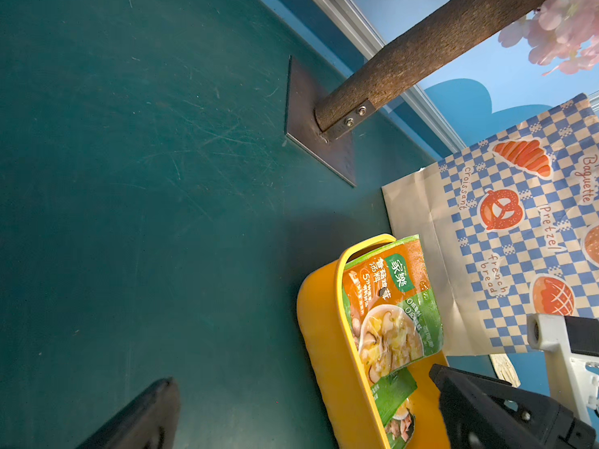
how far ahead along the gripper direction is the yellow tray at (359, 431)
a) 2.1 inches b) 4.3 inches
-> a
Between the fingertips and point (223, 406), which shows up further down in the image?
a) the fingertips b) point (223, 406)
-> b
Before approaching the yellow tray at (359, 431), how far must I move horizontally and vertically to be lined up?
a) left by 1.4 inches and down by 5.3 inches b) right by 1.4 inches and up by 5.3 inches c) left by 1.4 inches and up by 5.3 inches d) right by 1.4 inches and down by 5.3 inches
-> d
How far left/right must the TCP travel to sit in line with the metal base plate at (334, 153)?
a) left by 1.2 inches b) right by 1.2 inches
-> b
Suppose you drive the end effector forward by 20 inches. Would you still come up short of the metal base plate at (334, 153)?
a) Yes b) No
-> b
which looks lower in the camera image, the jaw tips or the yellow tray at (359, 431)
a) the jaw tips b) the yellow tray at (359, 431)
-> b
